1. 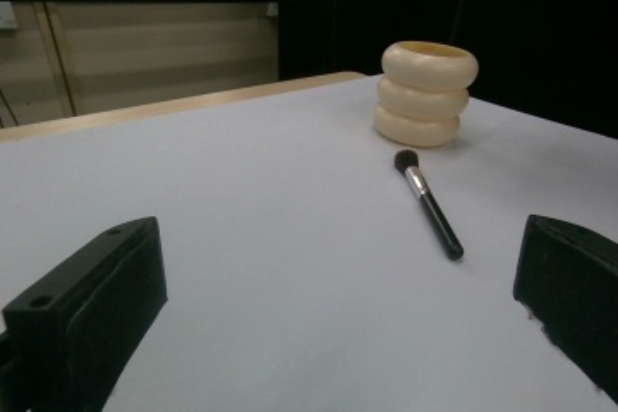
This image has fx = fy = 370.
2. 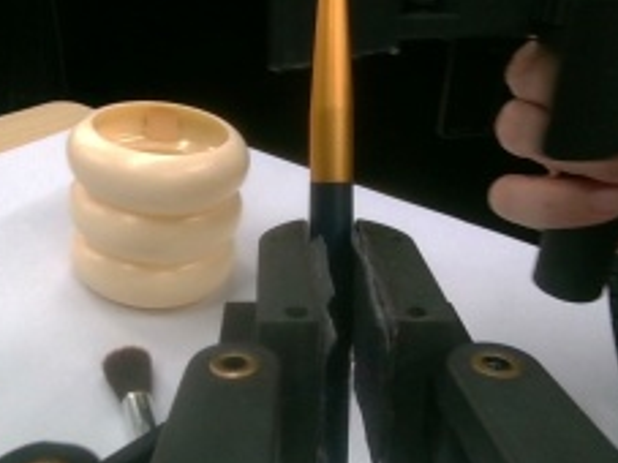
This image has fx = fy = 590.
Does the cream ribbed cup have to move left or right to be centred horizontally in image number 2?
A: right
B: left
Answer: A
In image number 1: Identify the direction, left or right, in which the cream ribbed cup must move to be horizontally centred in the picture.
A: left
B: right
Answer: A
